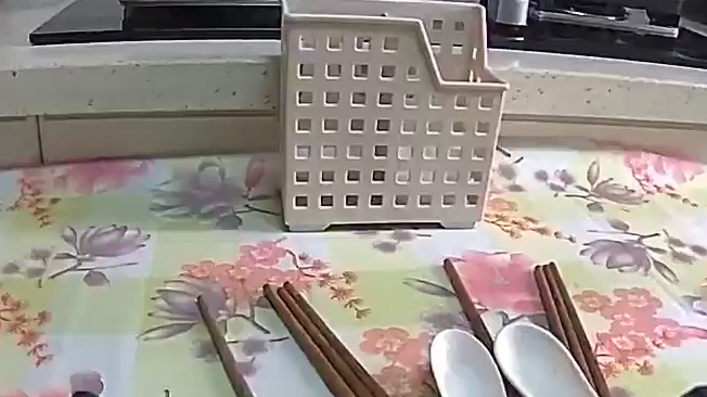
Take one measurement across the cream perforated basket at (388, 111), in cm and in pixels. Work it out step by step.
True size ≈ 14.4 cm
Edge pixels: (280, 113), (500, 113)
Size in the image = 500 - 280 = 220 px
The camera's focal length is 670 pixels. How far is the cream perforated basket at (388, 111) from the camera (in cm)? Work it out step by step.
Distance = focal length · true size / size in the image = 670 · 14.4 / 220 = 43.9 cm
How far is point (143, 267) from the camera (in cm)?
39.6
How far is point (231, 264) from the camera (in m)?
0.408
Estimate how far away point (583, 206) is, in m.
0.533
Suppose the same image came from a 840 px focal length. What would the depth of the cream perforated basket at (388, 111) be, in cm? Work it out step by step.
Distance = focal length · true size / size in the image = 840 · 14.4 / 220 = 55.0 cm
